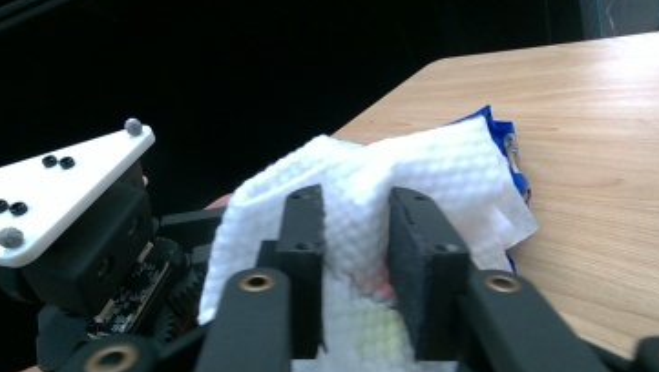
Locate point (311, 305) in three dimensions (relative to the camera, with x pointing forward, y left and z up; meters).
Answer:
(0.076, 0.004, -0.023)

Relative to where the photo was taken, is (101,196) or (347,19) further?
(347,19)

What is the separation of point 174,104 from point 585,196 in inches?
39.14

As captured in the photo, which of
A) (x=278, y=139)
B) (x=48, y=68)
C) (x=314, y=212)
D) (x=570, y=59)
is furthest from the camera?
(x=278, y=139)

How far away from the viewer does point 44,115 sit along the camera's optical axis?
2.945 ft

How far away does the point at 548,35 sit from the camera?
127.7 centimetres

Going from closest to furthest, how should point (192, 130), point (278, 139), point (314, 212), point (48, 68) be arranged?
point (314, 212) < point (48, 68) < point (192, 130) < point (278, 139)

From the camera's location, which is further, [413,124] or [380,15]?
[380,15]

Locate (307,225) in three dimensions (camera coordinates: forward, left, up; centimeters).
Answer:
(8.4, 0.5, -0.8)

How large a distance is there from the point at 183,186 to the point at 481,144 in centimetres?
105.4

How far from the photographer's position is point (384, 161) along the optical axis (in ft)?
0.38

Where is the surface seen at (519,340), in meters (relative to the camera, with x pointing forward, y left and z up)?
(0.055, -0.027, -0.022)

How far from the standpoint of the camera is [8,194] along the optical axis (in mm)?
117

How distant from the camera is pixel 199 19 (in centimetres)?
105.1

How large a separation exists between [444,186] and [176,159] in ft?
3.42

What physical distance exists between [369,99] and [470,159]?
1298mm

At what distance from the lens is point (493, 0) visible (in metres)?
1.29

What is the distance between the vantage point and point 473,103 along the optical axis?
0.46 m

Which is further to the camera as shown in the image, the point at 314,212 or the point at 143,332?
the point at 143,332

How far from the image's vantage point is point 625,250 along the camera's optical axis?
0.730 ft

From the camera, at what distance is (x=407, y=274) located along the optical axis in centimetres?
8.4

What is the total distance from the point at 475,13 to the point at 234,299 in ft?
4.92

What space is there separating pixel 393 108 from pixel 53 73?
0.81m
